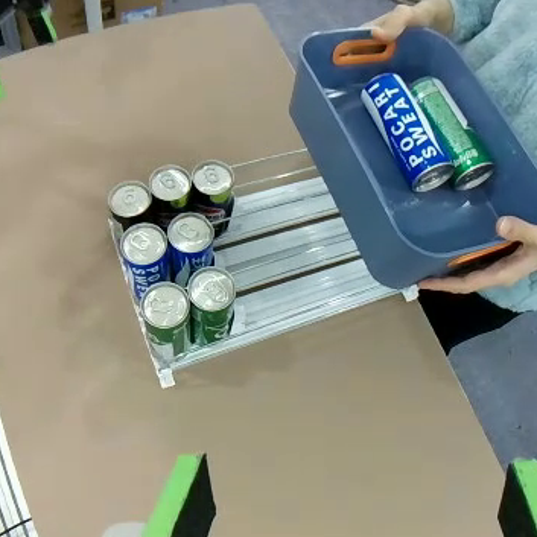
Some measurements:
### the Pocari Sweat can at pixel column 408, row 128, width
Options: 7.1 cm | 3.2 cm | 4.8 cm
4.8 cm

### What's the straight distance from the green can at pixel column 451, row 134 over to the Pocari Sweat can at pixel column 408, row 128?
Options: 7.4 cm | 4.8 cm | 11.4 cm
4.8 cm

